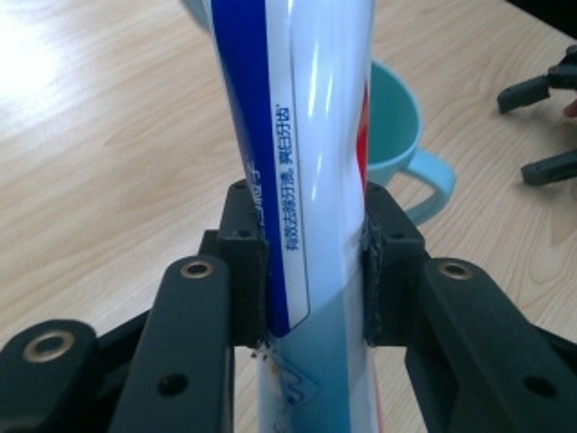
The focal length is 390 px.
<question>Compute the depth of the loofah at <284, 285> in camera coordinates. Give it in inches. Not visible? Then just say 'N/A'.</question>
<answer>N/A</answer>
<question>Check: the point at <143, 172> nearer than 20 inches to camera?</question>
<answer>yep</answer>
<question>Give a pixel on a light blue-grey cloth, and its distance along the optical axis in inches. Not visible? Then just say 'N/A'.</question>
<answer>N/A</answer>
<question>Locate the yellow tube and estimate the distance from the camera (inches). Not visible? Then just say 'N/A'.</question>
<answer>N/A</answer>
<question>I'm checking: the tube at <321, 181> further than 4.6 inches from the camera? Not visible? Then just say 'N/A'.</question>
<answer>nope</answer>
